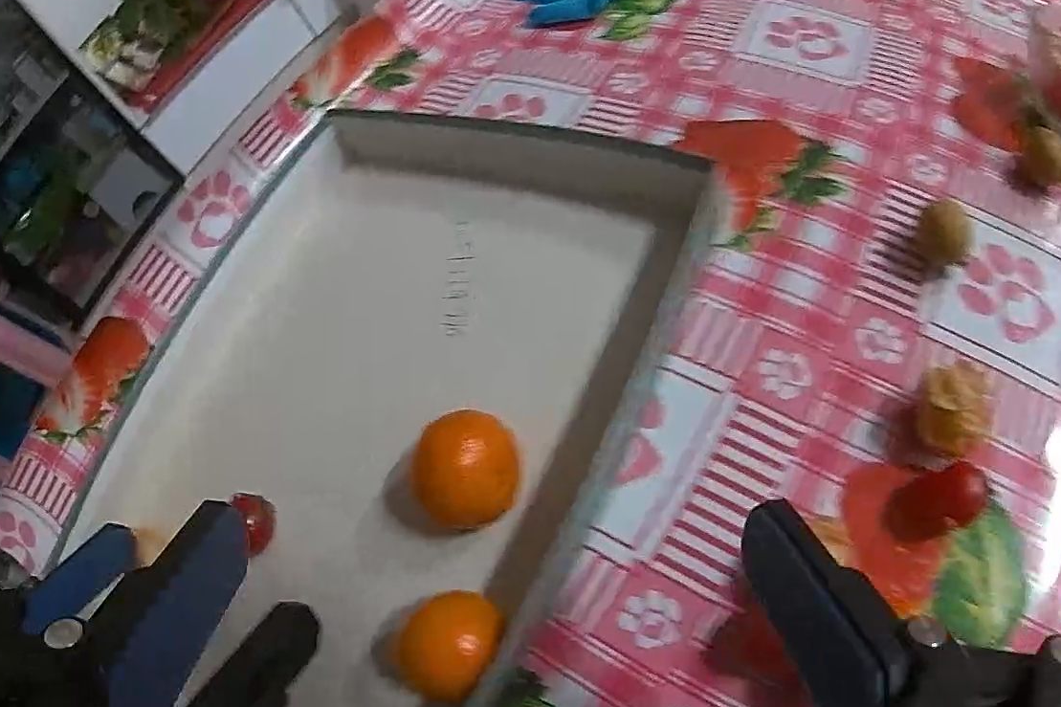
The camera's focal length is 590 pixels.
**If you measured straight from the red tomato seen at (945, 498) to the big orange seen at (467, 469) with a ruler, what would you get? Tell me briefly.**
About 14.9 centimeters, straight-line.

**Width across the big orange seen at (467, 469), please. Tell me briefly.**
Probably around 3.4 centimeters.

